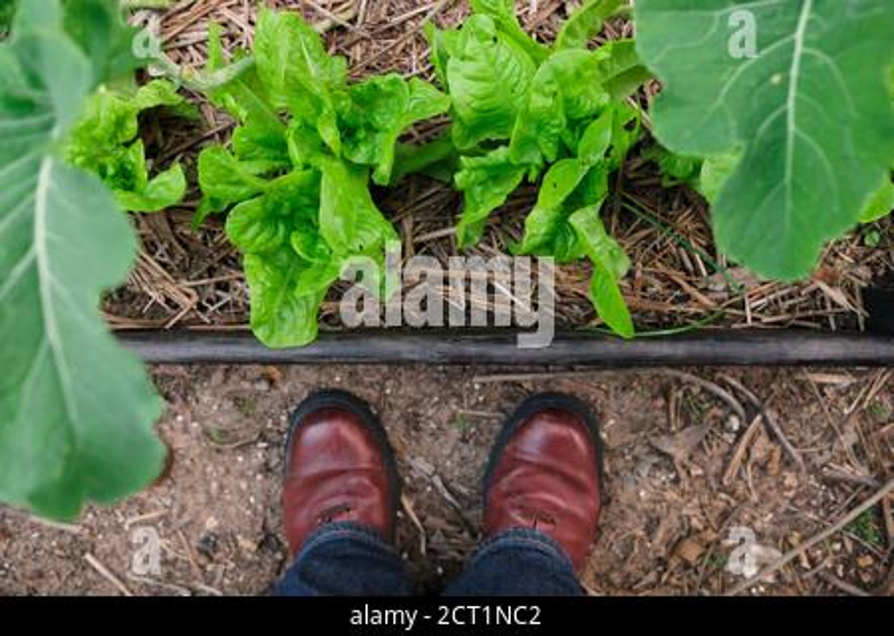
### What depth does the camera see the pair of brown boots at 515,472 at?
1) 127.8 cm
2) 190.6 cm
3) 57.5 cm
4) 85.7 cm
1) 127.8 cm

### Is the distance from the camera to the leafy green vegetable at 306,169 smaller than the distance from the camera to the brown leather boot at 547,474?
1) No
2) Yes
2) Yes

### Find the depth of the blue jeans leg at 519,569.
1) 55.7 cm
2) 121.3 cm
2) 121.3 cm

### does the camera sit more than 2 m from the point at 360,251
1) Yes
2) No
2) No

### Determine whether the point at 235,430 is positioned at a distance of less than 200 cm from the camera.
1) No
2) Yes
2) Yes

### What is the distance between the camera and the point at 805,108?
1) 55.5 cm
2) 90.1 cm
2) 90.1 cm

